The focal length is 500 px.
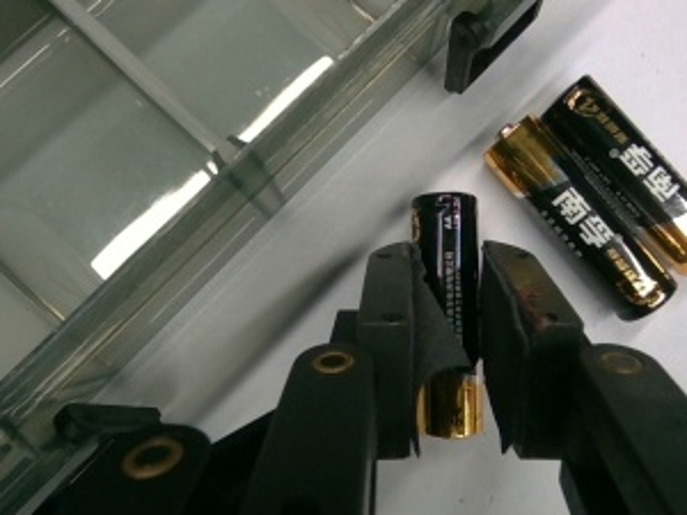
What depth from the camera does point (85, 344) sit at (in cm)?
7.5

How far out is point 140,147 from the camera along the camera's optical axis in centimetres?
11.3

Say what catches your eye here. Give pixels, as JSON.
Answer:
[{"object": "slim black-and-gold cylindrical battery", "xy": [452, 319]}]

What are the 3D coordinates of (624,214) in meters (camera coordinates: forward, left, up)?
(0.099, -0.059, 0.009)

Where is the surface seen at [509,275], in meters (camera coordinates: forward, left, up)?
(0.080, -0.028, -0.003)

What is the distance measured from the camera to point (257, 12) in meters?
0.12

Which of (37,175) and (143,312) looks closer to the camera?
(143,312)

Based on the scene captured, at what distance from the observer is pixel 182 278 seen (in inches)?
3.56

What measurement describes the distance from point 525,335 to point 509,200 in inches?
2.02

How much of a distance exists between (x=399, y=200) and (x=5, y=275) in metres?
0.08

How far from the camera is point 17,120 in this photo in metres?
0.11

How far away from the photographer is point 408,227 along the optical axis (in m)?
0.11

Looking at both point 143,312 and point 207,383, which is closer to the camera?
point 143,312

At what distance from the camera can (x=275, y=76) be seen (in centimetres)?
11.4

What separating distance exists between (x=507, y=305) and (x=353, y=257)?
43 mm

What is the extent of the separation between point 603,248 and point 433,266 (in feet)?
0.12

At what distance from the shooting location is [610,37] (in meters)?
0.11

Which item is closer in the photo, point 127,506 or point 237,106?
point 127,506
